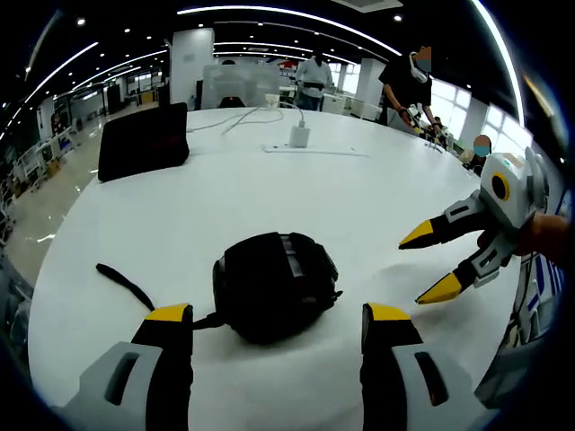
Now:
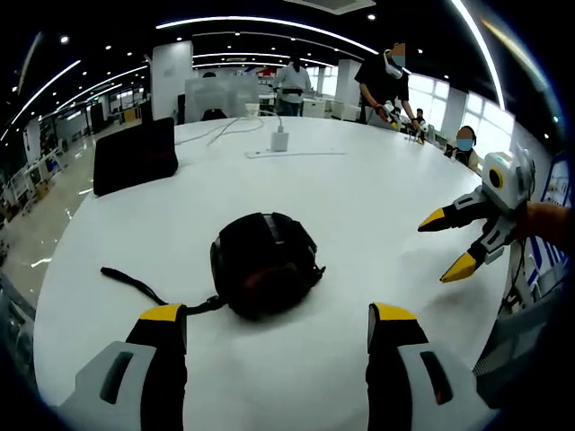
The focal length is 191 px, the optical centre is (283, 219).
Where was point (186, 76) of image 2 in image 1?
[206, 63]
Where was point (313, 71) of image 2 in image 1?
[335, 67]
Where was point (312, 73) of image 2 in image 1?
[334, 69]
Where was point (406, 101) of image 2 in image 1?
[428, 106]
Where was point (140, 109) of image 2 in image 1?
[158, 92]
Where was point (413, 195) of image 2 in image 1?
[434, 208]
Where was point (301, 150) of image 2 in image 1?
[321, 148]
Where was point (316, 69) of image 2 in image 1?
[338, 65]
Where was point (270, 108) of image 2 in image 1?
[290, 100]
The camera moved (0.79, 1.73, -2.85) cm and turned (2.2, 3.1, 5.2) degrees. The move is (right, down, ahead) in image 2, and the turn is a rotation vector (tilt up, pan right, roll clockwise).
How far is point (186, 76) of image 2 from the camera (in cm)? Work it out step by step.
Match in image 1: (206, 63)
Lens distortion: too large to triangulate
Depth ≈ 318.4 cm
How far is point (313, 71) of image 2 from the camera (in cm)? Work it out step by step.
Match in image 1: (335, 67)
Lens distortion: too large to triangulate
Depth ≈ 524.9 cm
